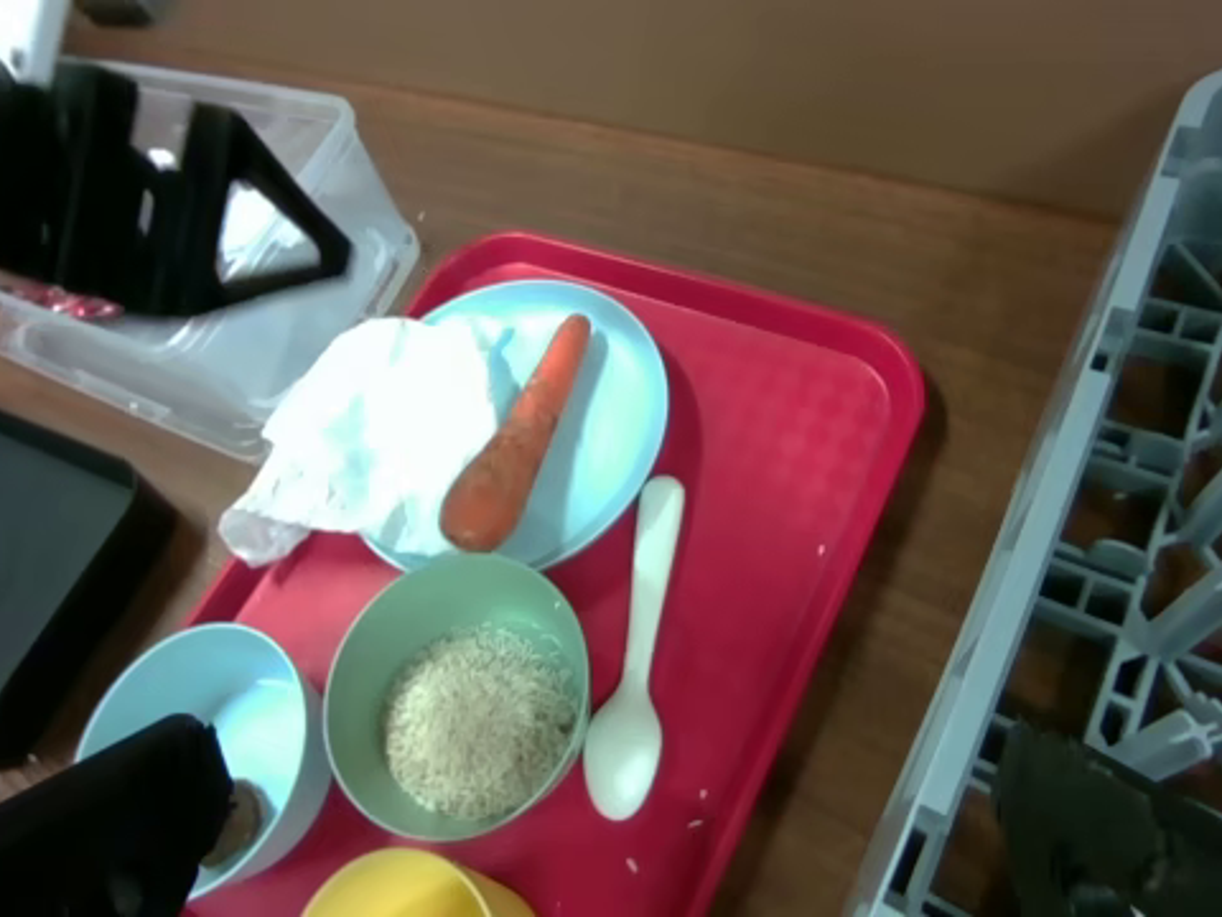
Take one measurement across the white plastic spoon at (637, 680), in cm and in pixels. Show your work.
Actual span ≈ 15.2 cm
Edge pixels: (608, 815), (680, 487)
Span in pixels = √((680 - 608)² + (815 - 487)²) = 336 px
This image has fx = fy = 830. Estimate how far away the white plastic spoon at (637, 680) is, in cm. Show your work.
Depth = focal length × actual span / span in pixels = 830 × 15.2 / 336 = 37.5 cm
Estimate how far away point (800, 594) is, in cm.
37.5
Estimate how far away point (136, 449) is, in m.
0.528
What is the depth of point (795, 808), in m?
0.335
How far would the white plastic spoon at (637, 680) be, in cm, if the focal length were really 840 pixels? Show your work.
Depth = focal length × actual span / span in pixels = 840 × 15.2 / 336 = 38.0 cm
